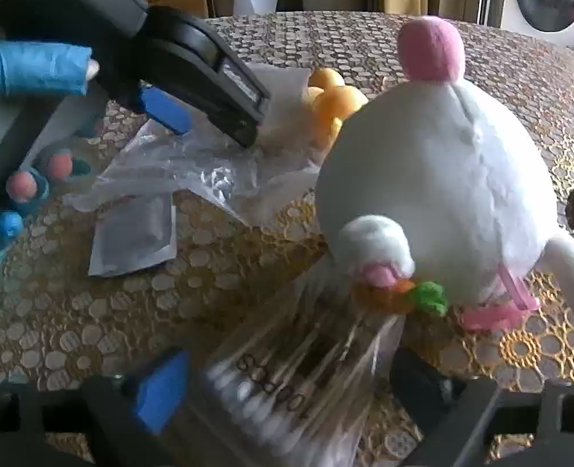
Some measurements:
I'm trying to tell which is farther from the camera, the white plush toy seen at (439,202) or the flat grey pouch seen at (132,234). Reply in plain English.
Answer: I think the flat grey pouch.
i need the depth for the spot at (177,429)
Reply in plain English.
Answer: The depth is 14.6 cm.
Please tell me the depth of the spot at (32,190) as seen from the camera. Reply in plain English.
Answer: 15.3 cm from the camera.
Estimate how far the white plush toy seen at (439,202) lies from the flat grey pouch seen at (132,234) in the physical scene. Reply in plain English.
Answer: Estimated: 15.7 cm.
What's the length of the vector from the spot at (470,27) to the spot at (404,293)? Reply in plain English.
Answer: Around 46.3 cm.
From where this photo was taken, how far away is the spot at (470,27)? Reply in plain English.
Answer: Roughly 45.7 cm.
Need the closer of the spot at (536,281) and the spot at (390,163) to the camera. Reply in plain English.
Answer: Going with the spot at (390,163).
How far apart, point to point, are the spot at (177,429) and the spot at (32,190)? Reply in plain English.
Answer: That's roughly 11.1 cm.
